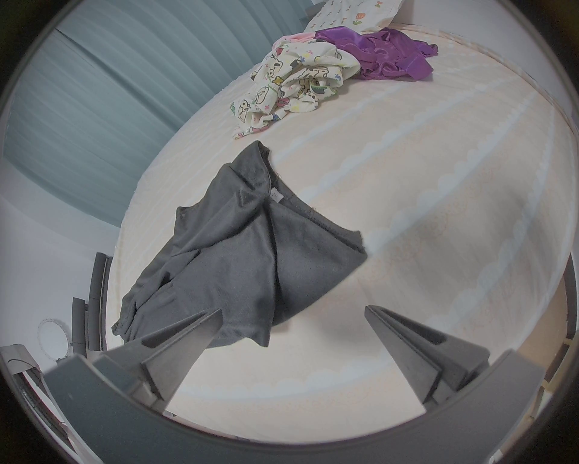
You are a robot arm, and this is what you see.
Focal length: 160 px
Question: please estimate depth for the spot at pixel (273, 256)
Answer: About 13.6 centimetres from the camera.

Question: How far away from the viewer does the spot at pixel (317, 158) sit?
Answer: Estimated at 16.6 centimetres.

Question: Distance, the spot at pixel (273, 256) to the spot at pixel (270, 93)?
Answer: roughly 24.6 centimetres

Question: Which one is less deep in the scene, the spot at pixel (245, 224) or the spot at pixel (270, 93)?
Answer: The spot at pixel (245, 224) is closest.

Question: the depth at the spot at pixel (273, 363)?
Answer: The camera is 10.8 centimetres from the spot at pixel (273, 363).

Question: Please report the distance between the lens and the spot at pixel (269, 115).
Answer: The spot at pixel (269, 115) sits about 22.4 centimetres away.

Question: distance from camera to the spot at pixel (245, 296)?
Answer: That's 13.1 centimetres.

